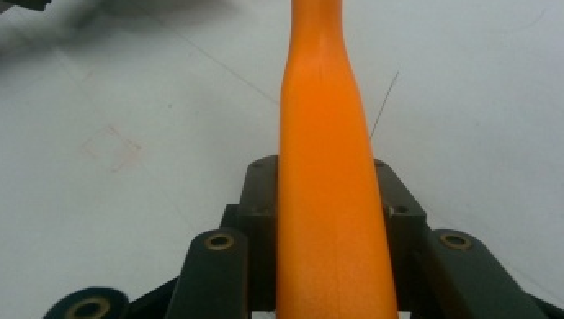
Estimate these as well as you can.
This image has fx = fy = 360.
**Question:** Given pixel (143, 162) and pixel (363, 234), return the one farther from the camera.
**Answer:** Pixel (143, 162)

**Question:** Say how much deeper pixel (350, 12) sits than pixel (447, 254).
**Answer:** 8.4 inches

**Question:** Tell me the distance from the camera to pixel (394, 74).
**Answer:** 9.2 inches

**Question:** For this image, determine the depth of pixel (231, 278).
**Answer:** 2.4 inches

